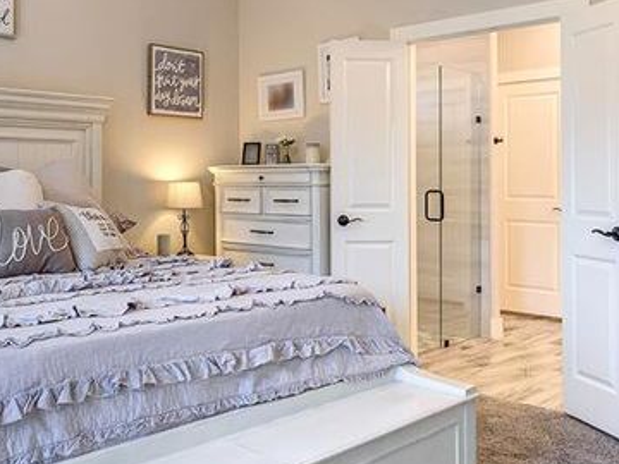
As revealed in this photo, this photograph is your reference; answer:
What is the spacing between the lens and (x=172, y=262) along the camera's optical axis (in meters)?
3.19

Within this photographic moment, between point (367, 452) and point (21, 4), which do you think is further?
point (21, 4)

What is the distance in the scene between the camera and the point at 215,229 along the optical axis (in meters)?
4.88

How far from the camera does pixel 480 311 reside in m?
5.65

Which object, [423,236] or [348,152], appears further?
[423,236]

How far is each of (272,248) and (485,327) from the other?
6.25 ft

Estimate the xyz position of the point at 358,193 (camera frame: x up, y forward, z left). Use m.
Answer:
(0.24, 4.32, -0.26)

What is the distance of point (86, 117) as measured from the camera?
3902mm

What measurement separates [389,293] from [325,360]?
1966mm

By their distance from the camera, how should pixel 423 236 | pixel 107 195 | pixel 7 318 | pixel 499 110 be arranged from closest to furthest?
1. pixel 7 318
2. pixel 107 195
3. pixel 423 236
4. pixel 499 110

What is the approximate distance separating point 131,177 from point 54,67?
0.86 metres

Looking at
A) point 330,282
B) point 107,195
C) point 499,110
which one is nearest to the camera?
point 330,282

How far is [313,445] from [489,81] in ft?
13.6

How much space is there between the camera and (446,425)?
8.19ft

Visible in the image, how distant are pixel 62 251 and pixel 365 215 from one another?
6.54 ft

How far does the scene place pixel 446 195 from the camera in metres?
5.53

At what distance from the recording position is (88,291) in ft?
7.95

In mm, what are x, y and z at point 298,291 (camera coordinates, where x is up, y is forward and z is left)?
(-197, 2551, 53)

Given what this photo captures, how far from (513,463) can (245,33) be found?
126 inches

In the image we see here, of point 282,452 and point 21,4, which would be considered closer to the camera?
point 282,452

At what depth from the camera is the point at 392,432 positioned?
87.7 inches

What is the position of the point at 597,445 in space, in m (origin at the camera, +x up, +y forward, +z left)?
(-0.89, 3.51, -1.18)

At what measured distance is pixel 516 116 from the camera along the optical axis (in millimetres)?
6500
